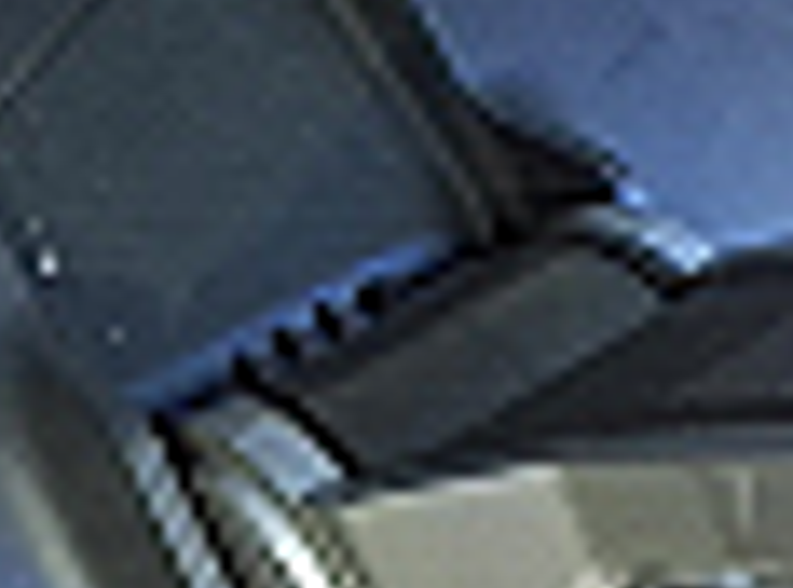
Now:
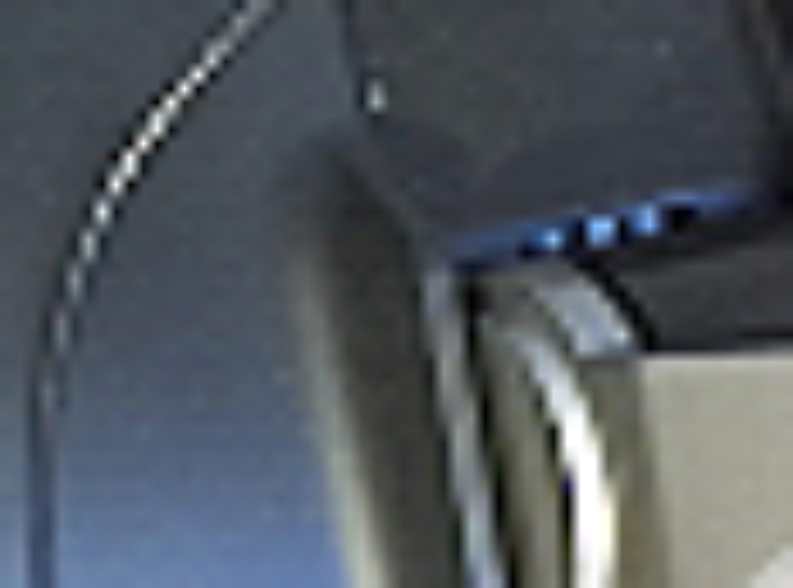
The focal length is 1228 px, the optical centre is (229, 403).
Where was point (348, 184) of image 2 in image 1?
[34, 369]
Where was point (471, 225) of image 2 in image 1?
[172, 360]
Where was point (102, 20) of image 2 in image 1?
out of view
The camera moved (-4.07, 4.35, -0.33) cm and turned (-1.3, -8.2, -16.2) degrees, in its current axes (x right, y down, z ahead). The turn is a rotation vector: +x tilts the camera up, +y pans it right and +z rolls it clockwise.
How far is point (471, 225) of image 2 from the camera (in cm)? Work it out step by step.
Match in image 1: (172, 360)
Lens distortion: small
Corrected for the turn = (172, 360) rotated by (1.3, 8.2, 16.2) degrees = (364, 343)
Shift in y = 343 - 225 = 118 px
Pixels from centre = 343 - 403 = -60 px
Depth = (focal length * move down - pixels from centre * move ahead) / shift = (1228 * 4.35 - (-60) * (-0.33)) / 118 = (5341.8 - 19.8) / 118 = 5322 / 118 = 45.1 cm
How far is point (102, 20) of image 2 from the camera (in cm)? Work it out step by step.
Match in image 1: out of view, so can't triangulate
Depth by eye: about 41.3 cm
